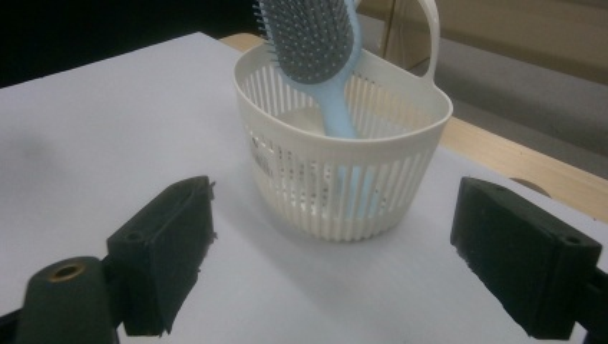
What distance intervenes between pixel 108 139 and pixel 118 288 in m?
0.321

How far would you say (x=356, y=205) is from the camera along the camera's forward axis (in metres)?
0.203

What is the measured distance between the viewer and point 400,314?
198 millimetres

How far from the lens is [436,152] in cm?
31.9

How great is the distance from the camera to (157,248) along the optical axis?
6.4 centimetres

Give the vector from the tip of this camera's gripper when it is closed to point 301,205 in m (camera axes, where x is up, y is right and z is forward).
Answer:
(-0.017, -0.010, 0.106)

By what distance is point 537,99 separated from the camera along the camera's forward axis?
5.753 ft

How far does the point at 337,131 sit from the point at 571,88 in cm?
230.3

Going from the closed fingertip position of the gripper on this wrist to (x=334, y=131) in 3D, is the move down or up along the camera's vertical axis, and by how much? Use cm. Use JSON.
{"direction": "up", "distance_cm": 3.9}

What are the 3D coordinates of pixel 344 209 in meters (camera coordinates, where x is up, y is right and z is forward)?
(-0.025, 0.027, 0.207)

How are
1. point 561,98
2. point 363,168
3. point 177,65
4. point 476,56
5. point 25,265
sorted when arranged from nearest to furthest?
point 363,168
point 25,265
point 177,65
point 561,98
point 476,56

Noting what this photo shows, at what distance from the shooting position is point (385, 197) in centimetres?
20.4

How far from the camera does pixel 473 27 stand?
4.718 feet

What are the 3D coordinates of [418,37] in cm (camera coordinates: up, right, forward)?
(80.2, 68.5, 185.8)

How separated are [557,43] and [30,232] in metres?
1.677

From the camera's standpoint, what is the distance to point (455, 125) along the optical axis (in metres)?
0.393

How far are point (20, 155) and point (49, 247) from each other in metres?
0.138

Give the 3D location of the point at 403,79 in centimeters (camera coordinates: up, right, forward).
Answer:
(6.7, 7.2, 22.5)

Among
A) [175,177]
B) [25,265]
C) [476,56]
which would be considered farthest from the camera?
[476,56]

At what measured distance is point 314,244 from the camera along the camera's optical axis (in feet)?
0.775

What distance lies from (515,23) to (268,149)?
1575 mm

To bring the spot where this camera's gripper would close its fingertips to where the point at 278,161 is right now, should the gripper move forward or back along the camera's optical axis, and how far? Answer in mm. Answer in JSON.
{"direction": "forward", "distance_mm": 87}

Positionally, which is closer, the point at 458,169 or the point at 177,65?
the point at 458,169

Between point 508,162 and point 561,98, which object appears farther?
point 561,98

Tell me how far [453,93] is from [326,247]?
1832 millimetres

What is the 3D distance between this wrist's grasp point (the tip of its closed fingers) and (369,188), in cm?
8.6
